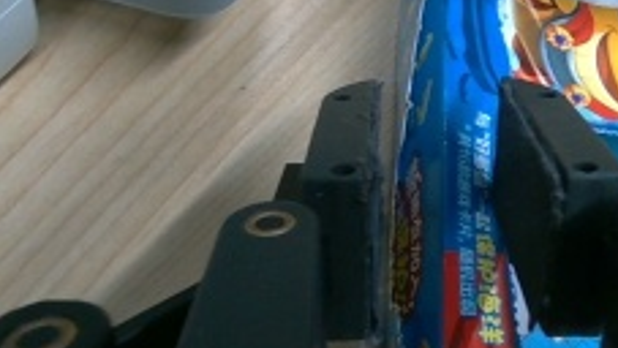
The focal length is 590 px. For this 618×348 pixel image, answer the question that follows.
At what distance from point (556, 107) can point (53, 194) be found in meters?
0.09

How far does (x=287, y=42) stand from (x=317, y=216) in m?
0.07

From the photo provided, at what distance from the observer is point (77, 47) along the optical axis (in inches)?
5.10

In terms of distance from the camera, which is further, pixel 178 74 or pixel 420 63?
pixel 178 74

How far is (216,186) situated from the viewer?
12.5cm

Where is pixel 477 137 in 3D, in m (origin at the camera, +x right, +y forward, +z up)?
(0.029, 0.098, 0.006)

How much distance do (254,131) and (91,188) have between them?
34 mm

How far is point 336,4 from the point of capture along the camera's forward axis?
146mm

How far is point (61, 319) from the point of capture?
0.218 feet

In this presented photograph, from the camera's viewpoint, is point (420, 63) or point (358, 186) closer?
point (358, 186)

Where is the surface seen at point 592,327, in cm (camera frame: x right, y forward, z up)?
(4.0, 7.9, -2.2)

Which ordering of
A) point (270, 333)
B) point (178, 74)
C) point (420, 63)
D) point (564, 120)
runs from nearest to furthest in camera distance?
point (270, 333)
point (564, 120)
point (420, 63)
point (178, 74)

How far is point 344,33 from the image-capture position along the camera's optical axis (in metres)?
0.14

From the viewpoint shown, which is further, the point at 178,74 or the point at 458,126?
the point at 178,74

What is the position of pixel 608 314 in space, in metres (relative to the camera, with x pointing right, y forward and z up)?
(0.040, 0.074, -0.019)

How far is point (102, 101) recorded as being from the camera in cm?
12.6

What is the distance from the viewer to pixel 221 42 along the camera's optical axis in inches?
5.38

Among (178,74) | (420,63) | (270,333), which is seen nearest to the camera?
(270,333)

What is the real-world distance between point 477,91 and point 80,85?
80 millimetres

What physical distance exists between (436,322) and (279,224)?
2.9 centimetres

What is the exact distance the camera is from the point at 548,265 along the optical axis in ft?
0.25

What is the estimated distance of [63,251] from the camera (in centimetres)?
11.5

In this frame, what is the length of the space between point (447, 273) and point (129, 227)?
0.207ft
